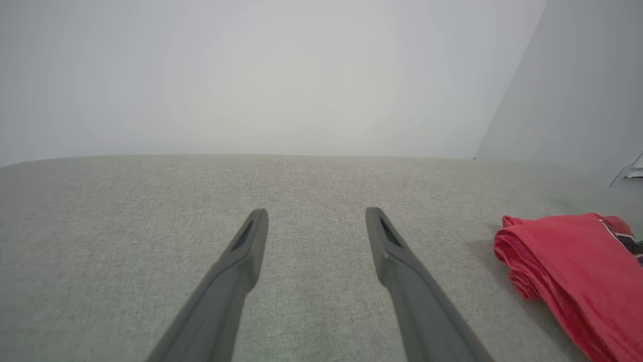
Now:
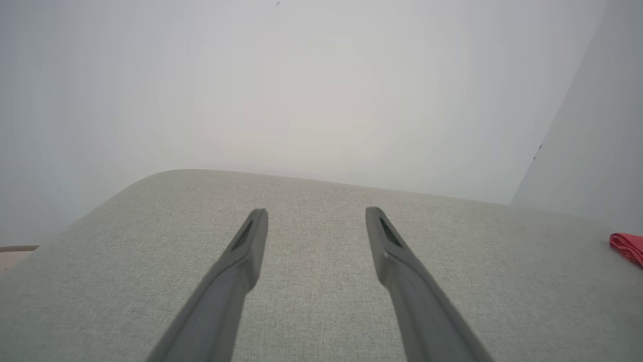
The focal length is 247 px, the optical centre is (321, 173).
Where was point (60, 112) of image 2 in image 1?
out of view
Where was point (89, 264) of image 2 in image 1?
out of view
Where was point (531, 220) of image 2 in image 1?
[518, 179]
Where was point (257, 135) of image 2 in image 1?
[147, 96]
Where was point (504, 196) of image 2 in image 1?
[467, 146]
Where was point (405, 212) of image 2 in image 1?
[366, 193]
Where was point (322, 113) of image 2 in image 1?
[239, 55]
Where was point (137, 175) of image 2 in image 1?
out of view
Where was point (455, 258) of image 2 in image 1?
[450, 264]
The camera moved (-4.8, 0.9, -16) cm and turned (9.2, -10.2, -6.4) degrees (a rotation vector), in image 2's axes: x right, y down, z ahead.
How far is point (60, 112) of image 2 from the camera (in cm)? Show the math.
In image 1: out of view, so can't triangulate
Depth by eye ≈ 62.6 cm
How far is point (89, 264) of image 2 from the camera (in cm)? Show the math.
In image 1: out of view, so can't triangulate
Depth by eye ≈ 26.8 cm
